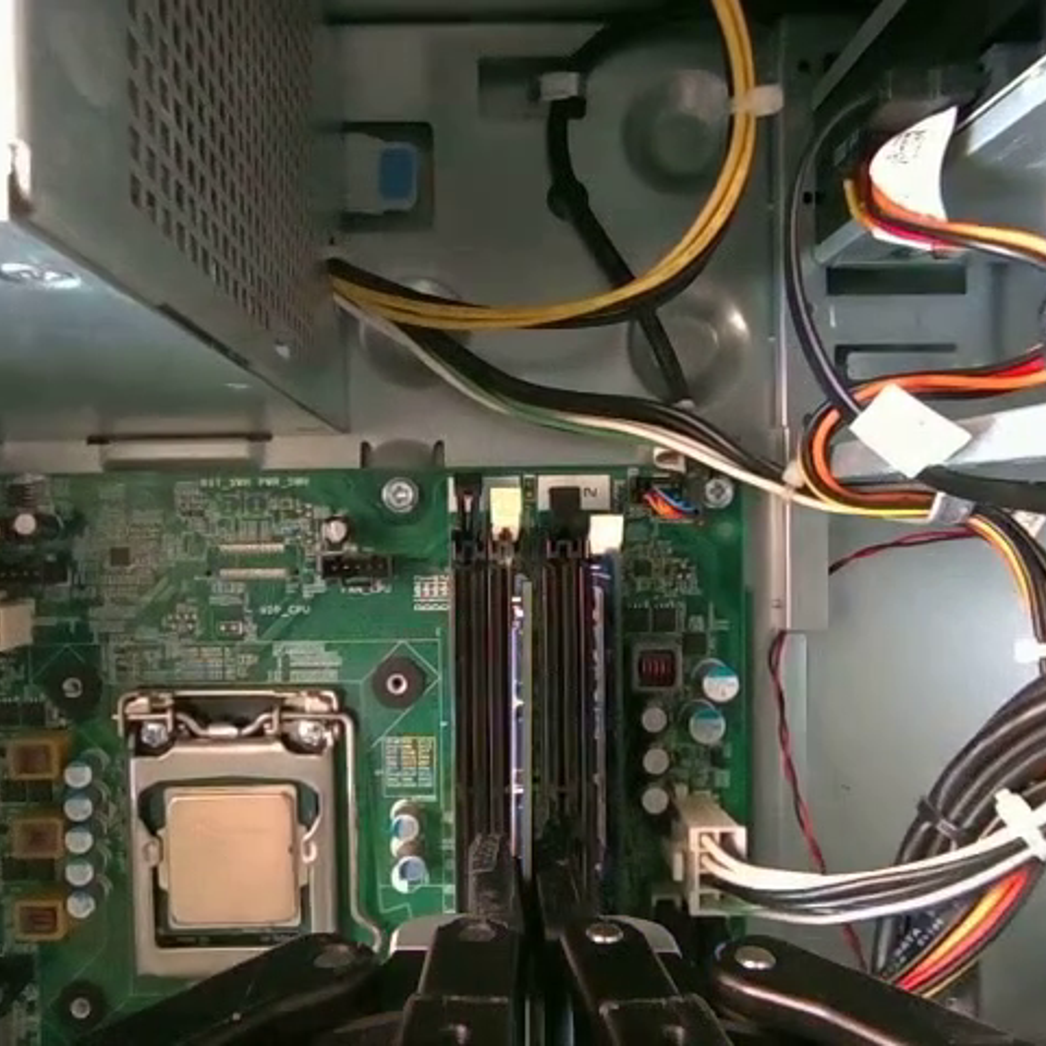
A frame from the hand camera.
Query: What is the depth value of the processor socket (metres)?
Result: The processor socket sits about 0.194 meters away.
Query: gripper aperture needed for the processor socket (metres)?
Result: Somewhere near 0.031 meters.
